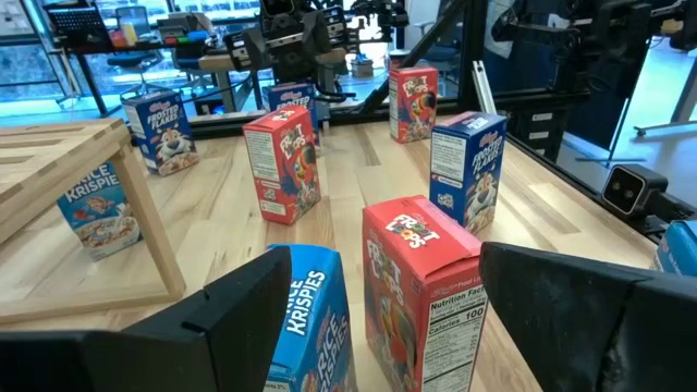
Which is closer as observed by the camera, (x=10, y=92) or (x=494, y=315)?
(x=494, y=315)

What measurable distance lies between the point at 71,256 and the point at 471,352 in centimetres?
44.5

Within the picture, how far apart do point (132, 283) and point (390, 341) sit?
0.29m

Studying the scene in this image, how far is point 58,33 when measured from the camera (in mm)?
3112

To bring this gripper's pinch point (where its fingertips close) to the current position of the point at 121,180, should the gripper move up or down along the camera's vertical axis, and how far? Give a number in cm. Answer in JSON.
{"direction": "up", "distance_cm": 3.4}

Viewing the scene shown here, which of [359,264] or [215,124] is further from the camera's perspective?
[215,124]

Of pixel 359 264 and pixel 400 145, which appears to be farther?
pixel 400 145

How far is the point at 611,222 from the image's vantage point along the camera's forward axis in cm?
40.2

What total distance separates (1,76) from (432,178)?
4.79m

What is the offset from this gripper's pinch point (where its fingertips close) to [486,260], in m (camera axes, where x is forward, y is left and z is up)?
(-0.008, -0.029, 0.001)

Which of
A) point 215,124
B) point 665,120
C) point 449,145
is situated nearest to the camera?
point 449,145

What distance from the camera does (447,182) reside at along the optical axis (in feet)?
1.18

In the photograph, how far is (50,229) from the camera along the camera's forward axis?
46.2 centimetres

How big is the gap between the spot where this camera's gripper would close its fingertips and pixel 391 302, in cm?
10.6

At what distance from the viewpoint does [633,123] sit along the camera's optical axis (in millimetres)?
3002

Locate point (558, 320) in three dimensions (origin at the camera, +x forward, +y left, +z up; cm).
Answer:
(7.1, -4.2, -2.5)

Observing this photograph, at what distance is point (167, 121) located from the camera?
577 millimetres

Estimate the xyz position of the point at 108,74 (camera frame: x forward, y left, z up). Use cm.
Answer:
(348.6, 243.4, 124.3)

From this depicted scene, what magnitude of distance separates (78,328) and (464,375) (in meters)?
0.33

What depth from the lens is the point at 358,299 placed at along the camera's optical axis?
32.4cm

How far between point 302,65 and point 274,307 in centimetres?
50.4

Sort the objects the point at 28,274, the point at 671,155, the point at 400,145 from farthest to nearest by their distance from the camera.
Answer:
the point at 671,155
the point at 400,145
the point at 28,274

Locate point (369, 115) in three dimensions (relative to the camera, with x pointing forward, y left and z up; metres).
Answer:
(0.781, -0.040, 0.183)

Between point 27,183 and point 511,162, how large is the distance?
1.869ft

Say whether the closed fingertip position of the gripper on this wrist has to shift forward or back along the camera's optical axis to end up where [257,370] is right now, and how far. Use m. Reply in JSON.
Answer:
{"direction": "back", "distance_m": 0.030}

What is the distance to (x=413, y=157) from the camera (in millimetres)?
600

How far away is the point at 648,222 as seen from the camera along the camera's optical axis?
0.40 metres
